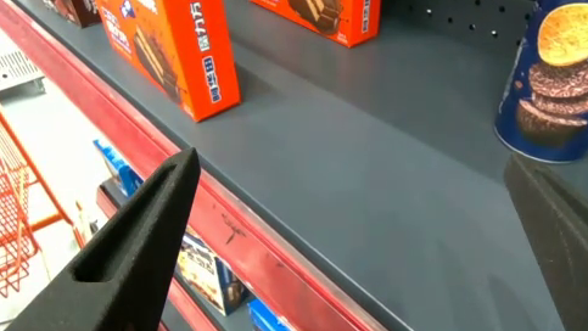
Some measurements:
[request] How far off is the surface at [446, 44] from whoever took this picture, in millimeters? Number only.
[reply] 398
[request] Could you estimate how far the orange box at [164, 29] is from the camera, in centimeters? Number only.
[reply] 29.9
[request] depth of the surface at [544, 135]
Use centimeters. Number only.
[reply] 25.7
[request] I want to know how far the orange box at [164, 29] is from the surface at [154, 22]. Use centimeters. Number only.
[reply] 1.9
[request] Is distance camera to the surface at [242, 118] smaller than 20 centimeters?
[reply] No
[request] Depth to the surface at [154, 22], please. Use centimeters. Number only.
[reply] 31.1
